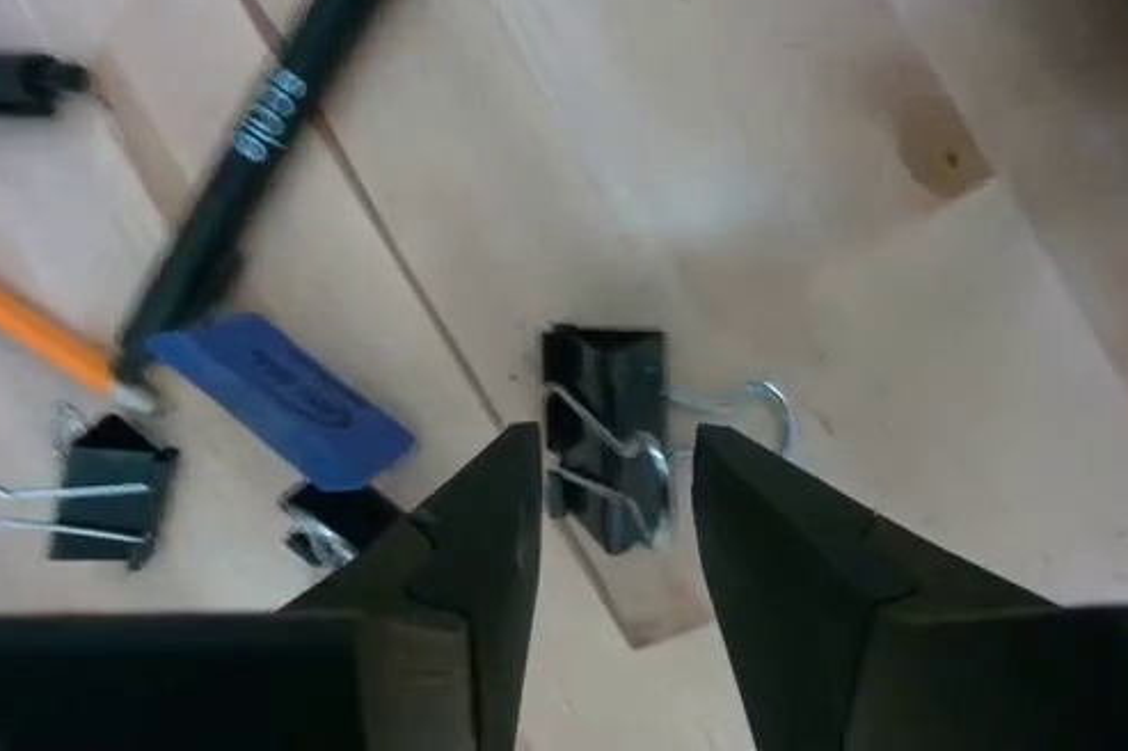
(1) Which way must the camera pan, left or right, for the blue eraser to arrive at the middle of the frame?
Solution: left
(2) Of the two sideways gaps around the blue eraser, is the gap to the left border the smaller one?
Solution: yes
